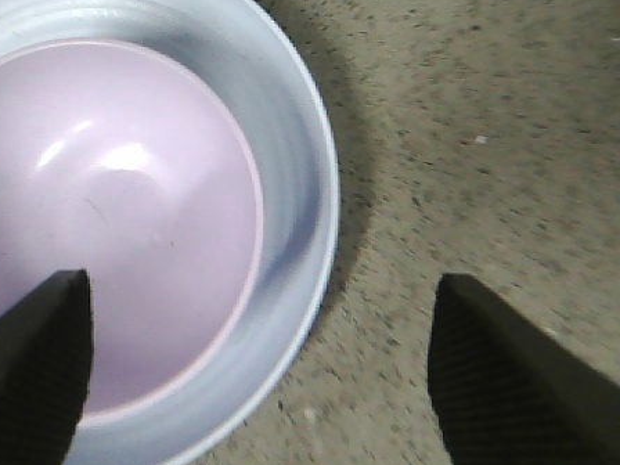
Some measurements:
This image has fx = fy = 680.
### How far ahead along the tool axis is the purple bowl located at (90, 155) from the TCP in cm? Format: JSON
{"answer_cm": 15.9}

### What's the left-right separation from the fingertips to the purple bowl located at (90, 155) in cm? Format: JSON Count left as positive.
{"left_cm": 7.0}

